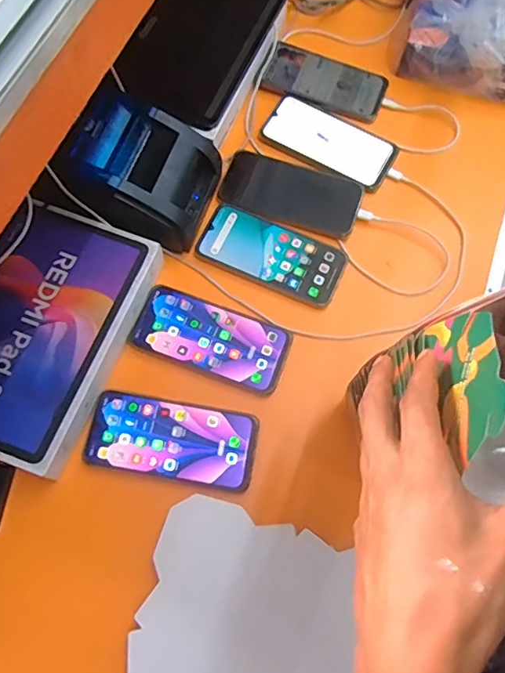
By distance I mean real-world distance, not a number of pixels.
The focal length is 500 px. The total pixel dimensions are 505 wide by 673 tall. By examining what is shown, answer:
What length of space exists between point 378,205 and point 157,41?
1.201 feet

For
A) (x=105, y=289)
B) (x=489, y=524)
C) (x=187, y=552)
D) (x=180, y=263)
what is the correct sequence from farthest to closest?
(x=180, y=263), (x=105, y=289), (x=187, y=552), (x=489, y=524)

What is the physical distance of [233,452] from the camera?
52.0cm

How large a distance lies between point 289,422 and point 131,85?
47.5 cm

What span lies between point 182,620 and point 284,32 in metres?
0.755

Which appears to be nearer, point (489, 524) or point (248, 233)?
point (489, 524)

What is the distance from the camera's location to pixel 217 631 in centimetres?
46.7

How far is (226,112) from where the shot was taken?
2.118ft

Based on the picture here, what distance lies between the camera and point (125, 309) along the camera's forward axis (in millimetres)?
539

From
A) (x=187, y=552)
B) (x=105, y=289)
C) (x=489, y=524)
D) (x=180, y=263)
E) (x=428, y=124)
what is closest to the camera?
(x=489, y=524)

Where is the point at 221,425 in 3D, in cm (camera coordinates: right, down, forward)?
(-3.2, 9.3, 52.7)

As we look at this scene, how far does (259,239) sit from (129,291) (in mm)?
169

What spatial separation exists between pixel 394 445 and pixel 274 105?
1.836 feet

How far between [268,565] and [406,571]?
297mm

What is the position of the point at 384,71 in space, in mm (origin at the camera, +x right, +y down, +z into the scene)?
(185, -370, 702)

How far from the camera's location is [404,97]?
69.1cm

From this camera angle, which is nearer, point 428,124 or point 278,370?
point 278,370

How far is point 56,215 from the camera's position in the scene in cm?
56.9

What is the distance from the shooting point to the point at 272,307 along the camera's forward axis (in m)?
0.583

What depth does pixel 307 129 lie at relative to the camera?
66.3 centimetres

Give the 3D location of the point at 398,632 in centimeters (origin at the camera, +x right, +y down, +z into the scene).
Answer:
(5.9, 12.0, 20.5)

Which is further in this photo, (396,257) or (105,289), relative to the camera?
(396,257)

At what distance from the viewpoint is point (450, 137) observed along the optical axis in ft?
2.231
